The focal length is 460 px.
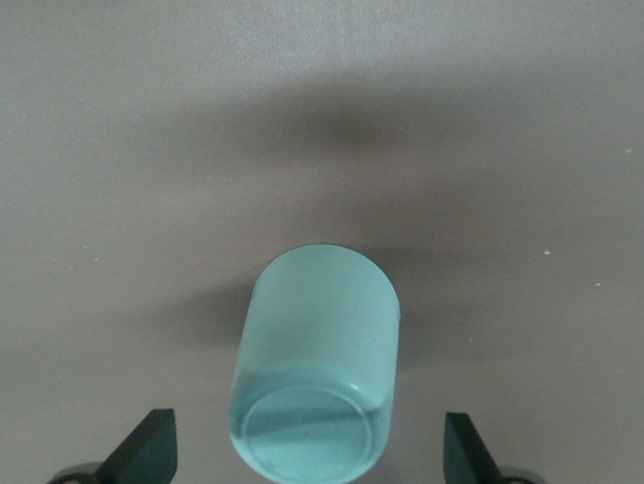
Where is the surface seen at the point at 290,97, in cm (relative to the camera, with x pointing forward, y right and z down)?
(19.4, -1.3, -6.0)

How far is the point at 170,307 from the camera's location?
23.3 centimetres

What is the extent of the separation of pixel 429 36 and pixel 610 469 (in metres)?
0.26

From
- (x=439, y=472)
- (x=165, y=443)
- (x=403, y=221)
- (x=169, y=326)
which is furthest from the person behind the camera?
(x=439, y=472)

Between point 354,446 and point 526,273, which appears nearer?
point 354,446

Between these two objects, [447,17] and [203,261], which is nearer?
[447,17]

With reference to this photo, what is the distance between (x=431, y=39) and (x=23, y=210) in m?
0.20

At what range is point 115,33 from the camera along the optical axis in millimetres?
190

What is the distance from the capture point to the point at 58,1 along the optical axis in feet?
0.62

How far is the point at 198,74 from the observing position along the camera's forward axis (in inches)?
7.61

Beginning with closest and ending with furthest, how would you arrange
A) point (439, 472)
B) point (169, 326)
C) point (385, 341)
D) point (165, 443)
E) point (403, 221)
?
point (165, 443) < point (385, 341) < point (403, 221) < point (169, 326) < point (439, 472)

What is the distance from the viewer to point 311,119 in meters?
0.20

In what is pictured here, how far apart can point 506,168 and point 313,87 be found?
9.0 cm

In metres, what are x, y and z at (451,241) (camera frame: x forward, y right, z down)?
(0.210, 0.060, 0.000)

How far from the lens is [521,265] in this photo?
212mm

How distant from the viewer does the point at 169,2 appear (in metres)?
0.18

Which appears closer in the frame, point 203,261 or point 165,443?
point 165,443

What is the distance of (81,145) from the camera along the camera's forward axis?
0.680ft

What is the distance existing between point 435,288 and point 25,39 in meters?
0.21

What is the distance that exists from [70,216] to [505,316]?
215mm

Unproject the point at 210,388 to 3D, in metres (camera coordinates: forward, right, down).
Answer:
(0.249, -0.061, 0.080)

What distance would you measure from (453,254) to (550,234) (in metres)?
0.04

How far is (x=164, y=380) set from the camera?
0.818ft
